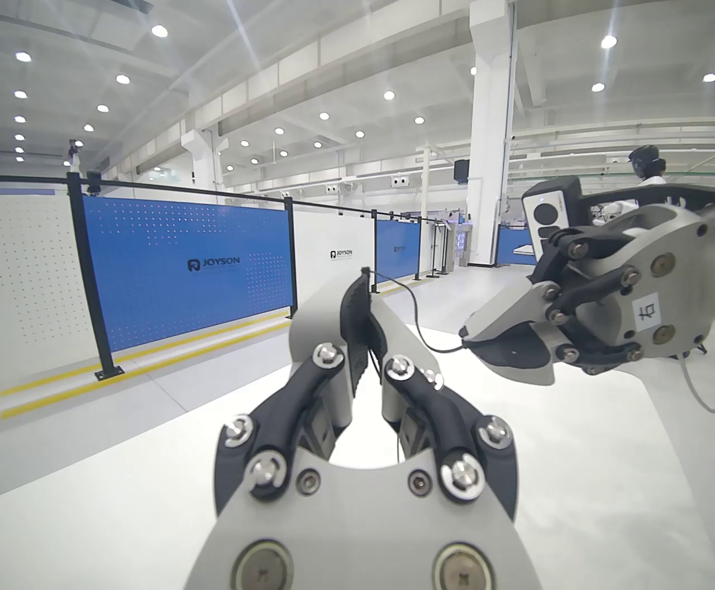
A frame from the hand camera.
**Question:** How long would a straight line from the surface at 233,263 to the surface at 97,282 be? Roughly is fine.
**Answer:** ~0.83 m.

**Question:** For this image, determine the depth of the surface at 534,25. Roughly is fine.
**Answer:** ~3.40 m.

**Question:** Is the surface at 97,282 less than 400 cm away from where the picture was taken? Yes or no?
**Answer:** Yes.

